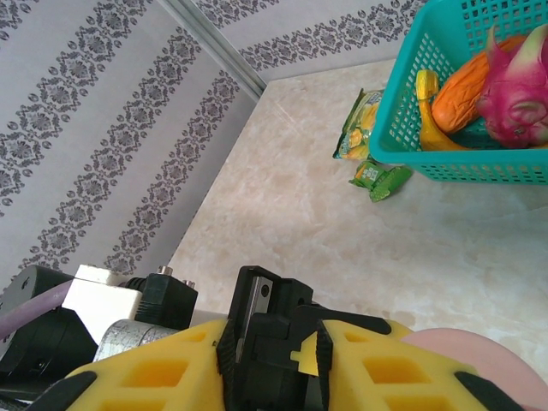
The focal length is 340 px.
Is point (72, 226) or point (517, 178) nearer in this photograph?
point (517, 178)

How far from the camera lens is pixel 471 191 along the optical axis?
0.403 metres

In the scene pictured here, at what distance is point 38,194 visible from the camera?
0.613 metres

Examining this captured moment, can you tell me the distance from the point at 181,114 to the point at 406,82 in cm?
51.8

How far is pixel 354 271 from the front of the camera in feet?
1.483

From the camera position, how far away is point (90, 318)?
0.375 ft

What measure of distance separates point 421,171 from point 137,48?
0.607 meters

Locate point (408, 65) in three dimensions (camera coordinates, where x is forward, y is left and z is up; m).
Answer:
(0.425, -0.170, 0.183)

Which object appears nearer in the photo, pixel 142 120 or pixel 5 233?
pixel 5 233

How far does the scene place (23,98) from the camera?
22.67 inches

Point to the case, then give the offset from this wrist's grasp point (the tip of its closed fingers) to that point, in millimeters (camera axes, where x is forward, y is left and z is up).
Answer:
[489, 364], offset (-5, -56, -6)

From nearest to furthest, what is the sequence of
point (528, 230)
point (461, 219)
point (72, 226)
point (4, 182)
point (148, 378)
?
point (148, 378)
point (528, 230)
point (461, 219)
point (4, 182)
point (72, 226)

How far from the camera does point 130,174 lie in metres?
0.718

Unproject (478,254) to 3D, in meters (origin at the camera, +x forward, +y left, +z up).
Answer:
(0.365, -0.223, -0.050)

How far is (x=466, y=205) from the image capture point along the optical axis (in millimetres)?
399

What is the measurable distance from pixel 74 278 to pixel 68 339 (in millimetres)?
56

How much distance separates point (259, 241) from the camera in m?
0.595

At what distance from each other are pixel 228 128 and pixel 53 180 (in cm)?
40.6
